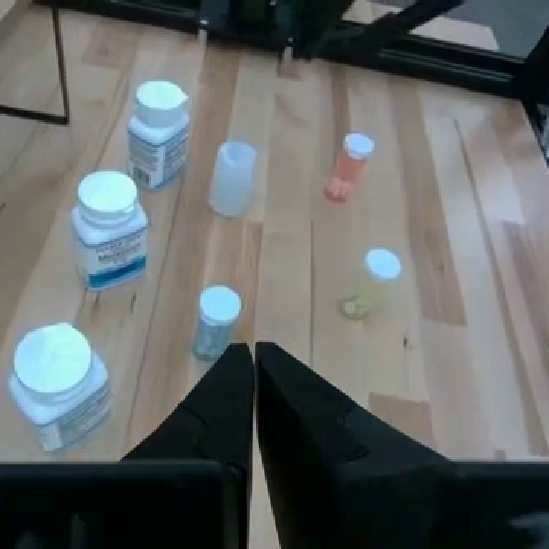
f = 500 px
Treated as a south-up map, would the white cap at x=220, y=304 lie to the south of the small bottle at x=107, y=215?
no

If the camera had to face away from the small bottle at x=107, y=215, which way would it rotate, left or right?
right

Is the left half of the image free of the small bottle at x=107, y=215?
no

